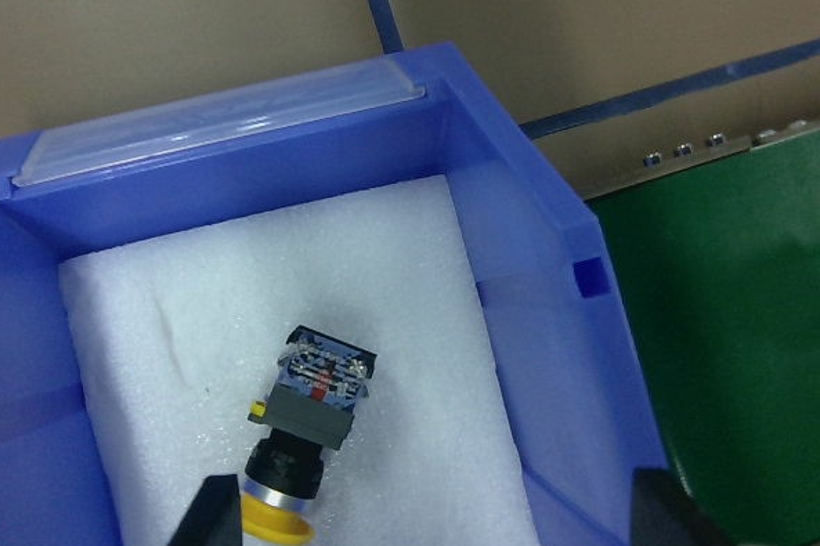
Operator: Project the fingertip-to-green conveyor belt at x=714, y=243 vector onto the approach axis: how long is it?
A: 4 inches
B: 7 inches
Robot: A
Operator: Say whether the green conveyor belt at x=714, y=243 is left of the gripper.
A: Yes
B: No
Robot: B
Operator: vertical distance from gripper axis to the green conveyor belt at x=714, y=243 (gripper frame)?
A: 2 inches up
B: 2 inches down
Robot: A
